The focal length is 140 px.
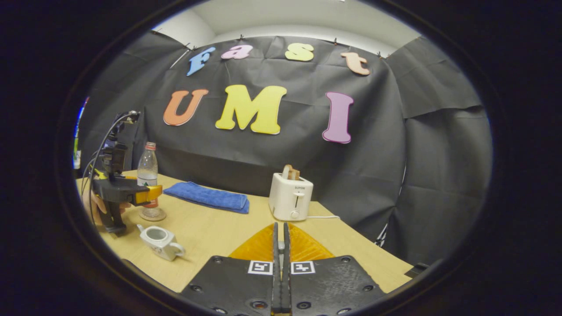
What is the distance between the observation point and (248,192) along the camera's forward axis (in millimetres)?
697

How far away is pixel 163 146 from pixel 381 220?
1.37 metres

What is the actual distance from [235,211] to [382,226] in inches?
32.09

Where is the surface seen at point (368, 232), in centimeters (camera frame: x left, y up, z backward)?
(-50.1, -47.9, -61.7)

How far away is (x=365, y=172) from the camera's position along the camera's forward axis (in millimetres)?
642

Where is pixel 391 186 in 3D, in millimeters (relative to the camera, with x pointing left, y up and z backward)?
(-602, -163, -604)

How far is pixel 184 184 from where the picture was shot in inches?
22.26

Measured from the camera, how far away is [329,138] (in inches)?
26.14

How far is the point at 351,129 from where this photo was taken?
65.5cm

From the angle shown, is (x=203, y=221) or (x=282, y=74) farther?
(x=282, y=74)

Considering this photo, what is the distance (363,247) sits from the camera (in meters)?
0.28

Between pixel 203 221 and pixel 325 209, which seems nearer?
pixel 203 221

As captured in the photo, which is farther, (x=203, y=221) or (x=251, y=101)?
(x=251, y=101)

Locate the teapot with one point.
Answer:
(160, 241)

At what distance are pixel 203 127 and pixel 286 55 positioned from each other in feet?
2.44

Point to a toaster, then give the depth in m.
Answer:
(290, 199), 0.456 m

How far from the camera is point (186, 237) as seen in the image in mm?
236

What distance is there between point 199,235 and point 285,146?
0.56 metres

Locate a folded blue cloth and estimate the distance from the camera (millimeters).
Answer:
(208, 198), 492 millimeters

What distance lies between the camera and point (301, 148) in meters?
0.69
